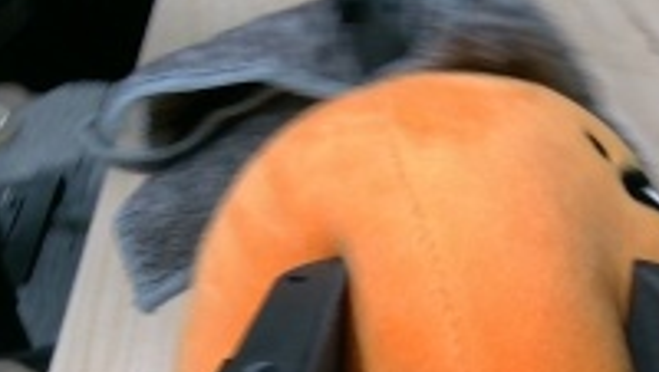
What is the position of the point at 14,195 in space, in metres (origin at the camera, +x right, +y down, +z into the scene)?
(-0.618, 0.025, 1.510)

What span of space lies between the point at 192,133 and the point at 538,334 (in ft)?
0.415

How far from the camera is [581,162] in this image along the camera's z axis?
0.375 feet

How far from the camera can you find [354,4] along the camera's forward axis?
16.6cm

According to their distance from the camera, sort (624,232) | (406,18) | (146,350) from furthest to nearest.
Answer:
(146,350) > (406,18) > (624,232)

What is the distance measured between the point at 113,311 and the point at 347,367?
0.202 m

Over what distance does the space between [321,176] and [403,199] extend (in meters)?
0.028

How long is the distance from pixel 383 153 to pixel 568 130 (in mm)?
35

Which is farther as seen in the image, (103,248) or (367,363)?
(103,248)

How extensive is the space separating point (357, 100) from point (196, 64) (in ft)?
0.177

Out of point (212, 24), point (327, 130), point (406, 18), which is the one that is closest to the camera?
point (327, 130)

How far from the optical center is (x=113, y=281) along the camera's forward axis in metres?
0.284

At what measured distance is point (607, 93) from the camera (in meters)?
0.318

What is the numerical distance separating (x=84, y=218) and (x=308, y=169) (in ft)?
4.587

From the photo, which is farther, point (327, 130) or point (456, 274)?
point (327, 130)

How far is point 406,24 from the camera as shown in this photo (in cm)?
15.4

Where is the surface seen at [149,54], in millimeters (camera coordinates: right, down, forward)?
(-98, -72, 423)

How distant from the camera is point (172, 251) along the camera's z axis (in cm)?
19.0

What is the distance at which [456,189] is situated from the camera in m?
0.094

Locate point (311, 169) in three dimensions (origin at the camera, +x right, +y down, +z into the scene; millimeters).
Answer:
(-3, -3, 122)

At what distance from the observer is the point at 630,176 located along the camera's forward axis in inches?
5.18

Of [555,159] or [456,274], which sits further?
[555,159]

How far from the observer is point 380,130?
12.7cm
